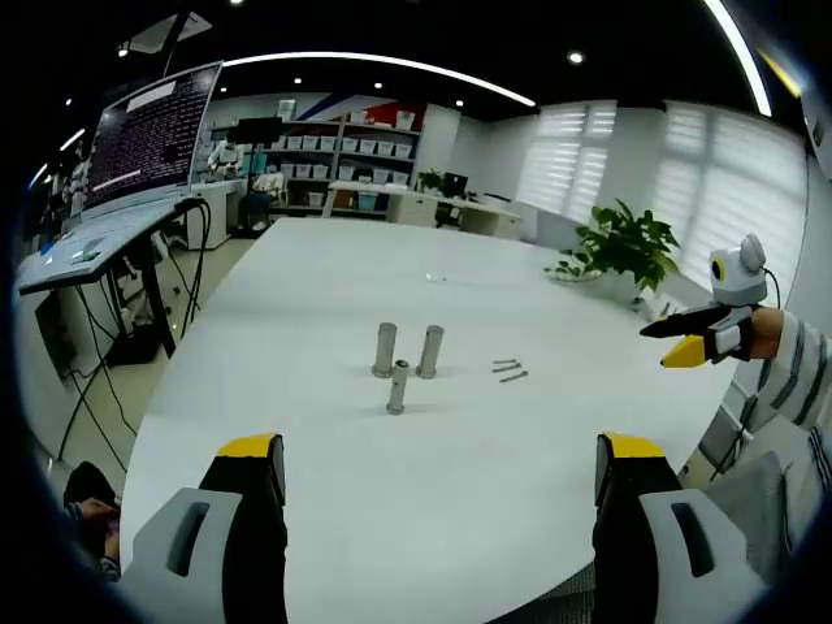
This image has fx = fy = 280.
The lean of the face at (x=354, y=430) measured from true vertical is 90 degrees.
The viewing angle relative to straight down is 58 degrees.
